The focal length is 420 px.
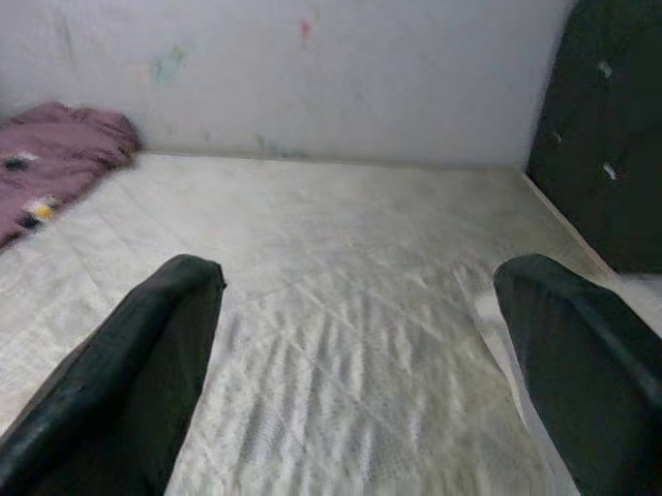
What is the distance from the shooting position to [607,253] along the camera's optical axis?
86.0 centimetres

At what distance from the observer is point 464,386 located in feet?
1.95

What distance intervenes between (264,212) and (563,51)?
87.2 cm

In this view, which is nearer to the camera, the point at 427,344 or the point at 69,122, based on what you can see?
the point at 427,344

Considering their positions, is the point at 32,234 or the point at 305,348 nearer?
the point at 305,348

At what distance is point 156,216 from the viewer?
1.00m

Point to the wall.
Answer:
(310, 72)

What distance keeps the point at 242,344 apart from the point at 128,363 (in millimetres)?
614

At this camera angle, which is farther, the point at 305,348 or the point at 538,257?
the point at 305,348

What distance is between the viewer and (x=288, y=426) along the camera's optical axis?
531mm

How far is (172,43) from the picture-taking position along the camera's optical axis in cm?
122.9

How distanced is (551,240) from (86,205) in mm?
1112

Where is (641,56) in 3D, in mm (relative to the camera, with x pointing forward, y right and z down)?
(799, 584, -356)

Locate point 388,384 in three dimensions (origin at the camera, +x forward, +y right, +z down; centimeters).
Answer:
(59.2, 7.9, 19.7)

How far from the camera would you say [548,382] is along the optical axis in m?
0.08

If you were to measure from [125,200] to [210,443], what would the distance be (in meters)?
0.76

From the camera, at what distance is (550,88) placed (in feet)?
3.74

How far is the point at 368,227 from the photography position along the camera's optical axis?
0.97m
